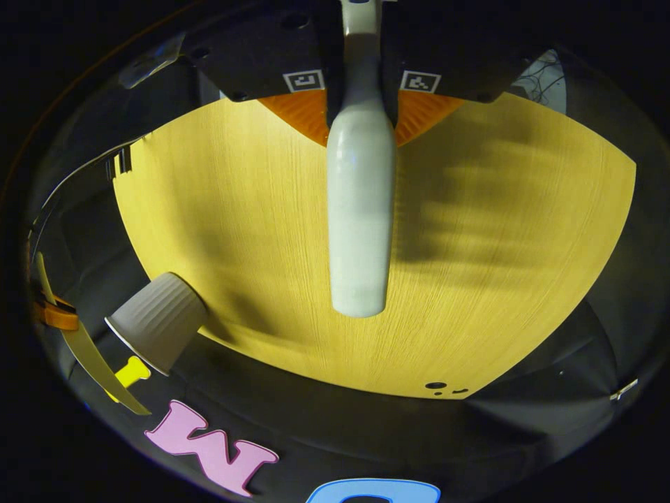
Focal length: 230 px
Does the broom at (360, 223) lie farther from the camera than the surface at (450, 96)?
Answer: yes
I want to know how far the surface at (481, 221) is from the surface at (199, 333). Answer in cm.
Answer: 95.9 centimeters
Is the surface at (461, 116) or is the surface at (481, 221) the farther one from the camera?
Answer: the surface at (481, 221)
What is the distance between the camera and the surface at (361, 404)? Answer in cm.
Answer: 49.4 centimeters
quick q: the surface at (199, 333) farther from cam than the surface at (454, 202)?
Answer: yes
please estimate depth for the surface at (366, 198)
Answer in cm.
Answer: 11.1 centimeters
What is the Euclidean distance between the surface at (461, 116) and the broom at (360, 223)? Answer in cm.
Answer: 17.4 centimeters
